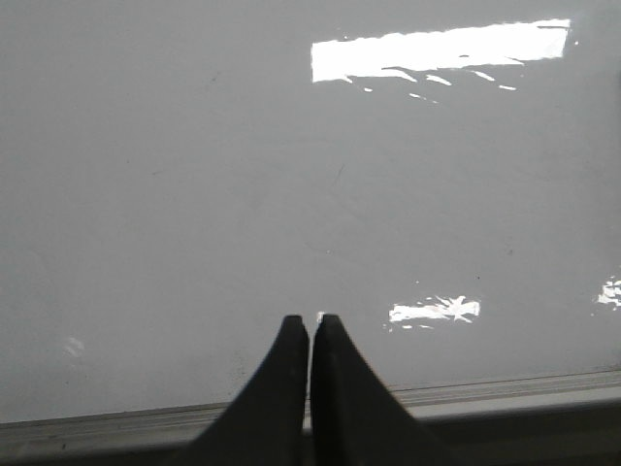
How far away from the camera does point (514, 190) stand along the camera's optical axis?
294 millimetres

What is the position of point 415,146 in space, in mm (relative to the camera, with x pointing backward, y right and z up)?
(-300, 66, 42)

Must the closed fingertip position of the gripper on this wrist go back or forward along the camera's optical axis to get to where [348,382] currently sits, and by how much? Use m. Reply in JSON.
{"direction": "back", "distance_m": 0.033}

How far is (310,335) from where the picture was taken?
0.800 feet

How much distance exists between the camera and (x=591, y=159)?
302 millimetres

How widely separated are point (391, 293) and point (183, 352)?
0.392 feet

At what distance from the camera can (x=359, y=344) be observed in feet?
0.869

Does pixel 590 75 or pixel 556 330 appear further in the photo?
pixel 590 75

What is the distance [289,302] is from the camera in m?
0.270

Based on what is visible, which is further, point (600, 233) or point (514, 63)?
point (514, 63)

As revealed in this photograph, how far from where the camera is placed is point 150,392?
0.255 meters

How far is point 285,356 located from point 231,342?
181mm

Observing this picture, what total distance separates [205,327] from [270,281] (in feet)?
0.143

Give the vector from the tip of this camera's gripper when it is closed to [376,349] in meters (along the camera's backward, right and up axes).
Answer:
(-0.148, 0.037, -0.042)

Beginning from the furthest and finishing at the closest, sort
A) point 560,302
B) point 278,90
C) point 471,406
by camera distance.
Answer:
point 278,90 > point 560,302 > point 471,406

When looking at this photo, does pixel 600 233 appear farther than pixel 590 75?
No

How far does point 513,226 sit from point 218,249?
6.91 inches

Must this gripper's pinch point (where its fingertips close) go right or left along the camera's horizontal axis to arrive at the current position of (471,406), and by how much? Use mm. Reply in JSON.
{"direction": "right", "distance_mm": 85}

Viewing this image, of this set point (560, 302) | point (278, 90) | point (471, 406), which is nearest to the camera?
point (471, 406)

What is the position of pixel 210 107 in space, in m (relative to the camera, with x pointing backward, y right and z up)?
(-0.300, -0.063, 0.067)

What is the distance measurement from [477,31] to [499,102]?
53 millimetres

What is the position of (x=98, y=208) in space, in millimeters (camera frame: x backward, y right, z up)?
(-283, -125, 3)

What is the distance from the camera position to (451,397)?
0.258 m

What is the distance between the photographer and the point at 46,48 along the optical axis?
306mm

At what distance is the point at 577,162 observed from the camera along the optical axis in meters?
0.302

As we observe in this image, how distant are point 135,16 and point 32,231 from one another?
0.149 meters

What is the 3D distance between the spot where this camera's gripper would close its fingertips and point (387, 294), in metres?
0.164
